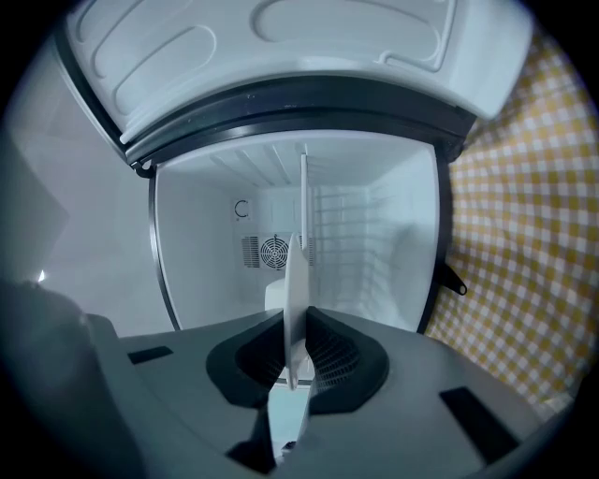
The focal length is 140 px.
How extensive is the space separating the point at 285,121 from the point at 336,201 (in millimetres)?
254

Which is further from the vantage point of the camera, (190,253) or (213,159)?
(190,253)

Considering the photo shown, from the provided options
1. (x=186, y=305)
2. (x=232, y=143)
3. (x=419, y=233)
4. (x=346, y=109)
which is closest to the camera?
(x=346, y=109)

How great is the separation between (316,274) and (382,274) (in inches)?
6.57

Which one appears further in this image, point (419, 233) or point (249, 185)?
point (249, 185)

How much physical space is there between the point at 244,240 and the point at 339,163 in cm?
30.5

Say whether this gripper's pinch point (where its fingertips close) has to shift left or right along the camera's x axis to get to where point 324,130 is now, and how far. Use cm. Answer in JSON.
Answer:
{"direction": "right", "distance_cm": 3.5}

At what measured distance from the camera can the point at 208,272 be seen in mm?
290

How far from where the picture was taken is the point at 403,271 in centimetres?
20.6

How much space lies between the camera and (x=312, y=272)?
37.8 centimetres

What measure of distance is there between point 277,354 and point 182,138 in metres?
0.22

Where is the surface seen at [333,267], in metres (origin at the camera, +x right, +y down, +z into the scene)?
(0.092, 0.075, 0.370)

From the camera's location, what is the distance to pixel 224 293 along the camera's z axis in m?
0.34

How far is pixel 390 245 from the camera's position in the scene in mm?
249

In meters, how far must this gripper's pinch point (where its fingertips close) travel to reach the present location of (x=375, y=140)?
0.20

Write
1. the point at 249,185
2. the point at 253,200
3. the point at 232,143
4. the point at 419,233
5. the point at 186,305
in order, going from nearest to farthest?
the point at 232,143 < the point at 419,233 < the point at 186,305 < the point at 249,185 < the point at 253,200

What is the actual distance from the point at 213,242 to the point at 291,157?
0.26 m

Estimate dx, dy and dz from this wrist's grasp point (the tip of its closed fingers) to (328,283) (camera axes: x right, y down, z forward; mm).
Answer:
(89, 68, 271)

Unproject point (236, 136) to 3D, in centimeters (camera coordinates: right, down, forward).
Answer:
(-7.4, -12.2, 13.8)

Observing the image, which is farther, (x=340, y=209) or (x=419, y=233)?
(x=340, y=209)

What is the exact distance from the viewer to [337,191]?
13.39 inches

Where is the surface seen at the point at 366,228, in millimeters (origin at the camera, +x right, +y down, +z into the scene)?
(173, -27, 345)

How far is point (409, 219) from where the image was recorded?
19.1 centimetres

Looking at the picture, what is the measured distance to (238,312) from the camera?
384 millimetres

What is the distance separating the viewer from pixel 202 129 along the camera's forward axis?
0.11m

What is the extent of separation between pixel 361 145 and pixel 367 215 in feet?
0.72

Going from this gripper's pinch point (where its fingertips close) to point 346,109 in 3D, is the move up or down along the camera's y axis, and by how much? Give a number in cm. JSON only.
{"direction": "up", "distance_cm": 17.2}
